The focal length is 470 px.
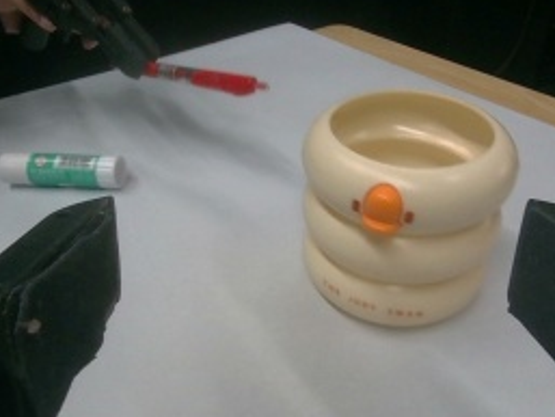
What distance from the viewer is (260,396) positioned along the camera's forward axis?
227 millimetres

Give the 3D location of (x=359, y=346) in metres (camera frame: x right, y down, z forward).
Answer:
(0.043, 0.072, 0.247)

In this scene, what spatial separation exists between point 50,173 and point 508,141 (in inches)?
12.21

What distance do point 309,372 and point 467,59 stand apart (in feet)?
4.840

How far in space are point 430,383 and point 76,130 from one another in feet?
1.217

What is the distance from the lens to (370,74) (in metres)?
0.518

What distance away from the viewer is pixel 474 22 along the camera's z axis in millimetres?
1408

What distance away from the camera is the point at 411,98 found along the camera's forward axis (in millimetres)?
262

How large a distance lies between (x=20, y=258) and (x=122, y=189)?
30.5 centimetres

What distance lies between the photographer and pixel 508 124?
1.378ft

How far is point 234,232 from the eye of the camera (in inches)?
12.62

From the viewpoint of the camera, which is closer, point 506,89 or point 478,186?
point 478,186

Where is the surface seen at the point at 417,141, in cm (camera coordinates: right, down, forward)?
(8.1, -3.9, 27.1)

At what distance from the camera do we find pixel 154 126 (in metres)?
0.440

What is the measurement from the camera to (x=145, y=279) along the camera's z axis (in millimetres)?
289

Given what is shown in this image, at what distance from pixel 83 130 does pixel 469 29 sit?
1337mm

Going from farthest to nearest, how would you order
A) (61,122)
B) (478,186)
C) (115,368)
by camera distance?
(61,122) → (115,368) → (478,186)

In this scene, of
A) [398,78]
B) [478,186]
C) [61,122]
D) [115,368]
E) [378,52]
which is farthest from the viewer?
[378,52]

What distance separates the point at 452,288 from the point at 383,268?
40mm

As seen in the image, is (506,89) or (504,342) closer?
(504,342)

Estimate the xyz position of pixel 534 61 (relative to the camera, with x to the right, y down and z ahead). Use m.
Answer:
(0.805, -0.461, 1.469)

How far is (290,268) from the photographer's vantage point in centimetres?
29.2

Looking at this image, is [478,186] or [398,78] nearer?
[478,186]
